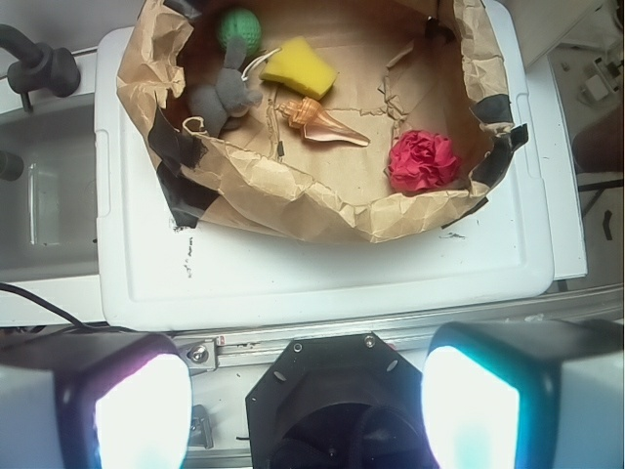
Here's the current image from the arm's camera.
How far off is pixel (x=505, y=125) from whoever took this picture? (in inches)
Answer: 7.1
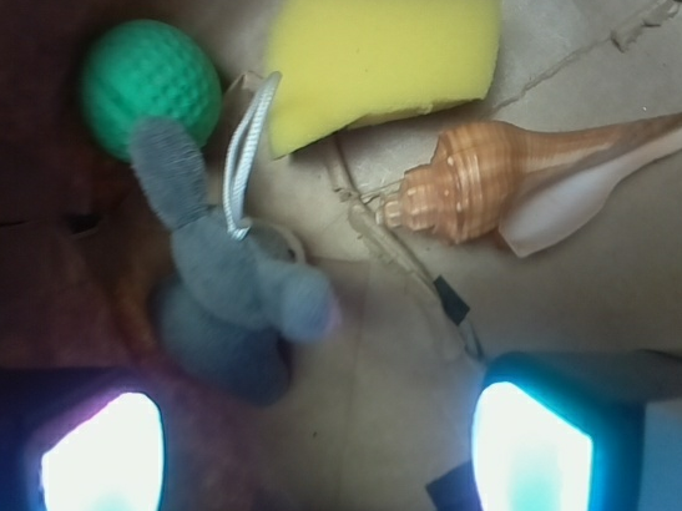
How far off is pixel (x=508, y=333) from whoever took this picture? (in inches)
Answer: 4.8
